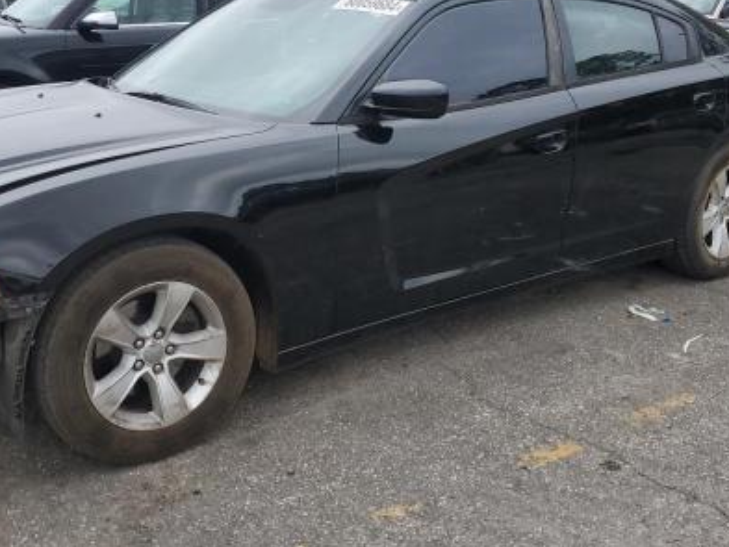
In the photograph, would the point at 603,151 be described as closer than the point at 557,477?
No

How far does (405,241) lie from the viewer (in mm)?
3498

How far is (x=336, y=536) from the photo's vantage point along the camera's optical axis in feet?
8.93

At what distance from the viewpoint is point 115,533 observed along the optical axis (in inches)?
106

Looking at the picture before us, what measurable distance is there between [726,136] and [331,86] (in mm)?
2332

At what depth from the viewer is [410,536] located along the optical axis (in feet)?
8.96

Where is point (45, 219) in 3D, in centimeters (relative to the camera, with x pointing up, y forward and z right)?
(16, 267, -93)

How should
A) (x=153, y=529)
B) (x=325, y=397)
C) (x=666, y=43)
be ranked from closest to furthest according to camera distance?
(x=153, y=529)
(x=325, y=397)
(x=666, y=43)

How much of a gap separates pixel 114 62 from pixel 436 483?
5.11 m

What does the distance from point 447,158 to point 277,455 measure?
1.28 meters

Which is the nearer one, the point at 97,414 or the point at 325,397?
the point at 97,414

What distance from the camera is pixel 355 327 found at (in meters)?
3.46

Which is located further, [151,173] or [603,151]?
[603,151]

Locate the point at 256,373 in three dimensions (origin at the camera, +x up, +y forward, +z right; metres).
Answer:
(-0.40, 3.74, -0.43)

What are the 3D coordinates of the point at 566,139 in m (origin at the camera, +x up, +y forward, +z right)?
(0.56, 3.96, 0.85)

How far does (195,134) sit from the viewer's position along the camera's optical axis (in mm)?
3180

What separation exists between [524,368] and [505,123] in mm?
1004

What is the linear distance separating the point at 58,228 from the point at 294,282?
0.87 metres

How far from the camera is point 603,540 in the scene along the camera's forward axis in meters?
2.76

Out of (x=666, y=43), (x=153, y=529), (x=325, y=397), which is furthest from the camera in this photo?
(x=666, y=43)

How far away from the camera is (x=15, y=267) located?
8.59 ft

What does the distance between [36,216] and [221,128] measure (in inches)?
31.8

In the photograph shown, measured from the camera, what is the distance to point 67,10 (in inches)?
271
